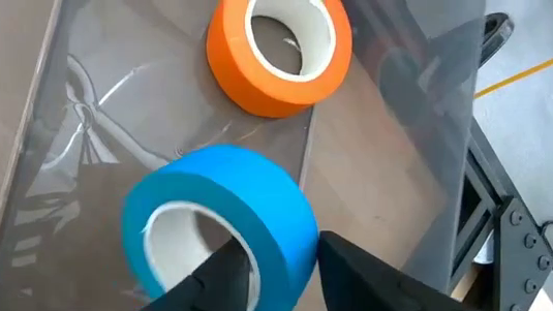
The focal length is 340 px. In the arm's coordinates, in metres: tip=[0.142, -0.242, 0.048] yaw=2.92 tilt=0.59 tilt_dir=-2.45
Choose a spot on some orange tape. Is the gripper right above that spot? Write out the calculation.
Orange tape: pixel (275, 52)
Spot straight below the gripper: (283, 244)
Error right in the image ≈ 0.019 m (as if seen from straight overhead; perspective puts the point's pixel left of the landing spot)
Error up in the image ≈ 0.090 m
Image right, in the arm's axes = (cos(yaw), sin(yaw)) = (cos(2.92), sin(2.92)) = (-0.976, 0.220)
Image up, in the arm's axes = (-sin(yaw), cos(yaw)) = (-0.220, -0.976)
Move = error right × image right + error up × image up = 0.019 × (-0.976, 0.220) + 0.090 × (-0.220, -0.976) = (-0.038, -0.084) m
New position = tip + move = (0.142, -0.242) + (-0.038, -0.084) = (0.104, -0.326) m
Length of the move = √((-0.038)² + (-0.084)²) = 0.092 m
Lined up (within 0.02 m)? 0.092 ≥ 0.02, so no
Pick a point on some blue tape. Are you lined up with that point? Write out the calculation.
Blue tape: pixel (229, 208)
Spot straight below the gripper: (283, 244)
Error right in the image ≈ -0.023 m
Error up in the image ≈ 0.010 m
Image right, in the arm's axes = (cos(yaw), sin(yaw)) = (cos(2.92), sin(2.92)) = (-0.976, 0.220)
Image up, in the arm's axes = (-sin(yaw), cos(yaw)) = (-0.220, -0.976)
Move = error right × image right + error up × image up = -0.023 × (-0.976, 0.220) + 0.010 × (-0.220, -0.976) = (0.020, -0.015) m
New position = tip + move = (0.142, -0.242) + (0.020, -0.015) = (0.162, -0.257) m
Length of the move = √(0.020² + (-0.015)²) = 0.025 m
Lined up (within 0.02 m)? 0.025 ≥ 0.02, so no
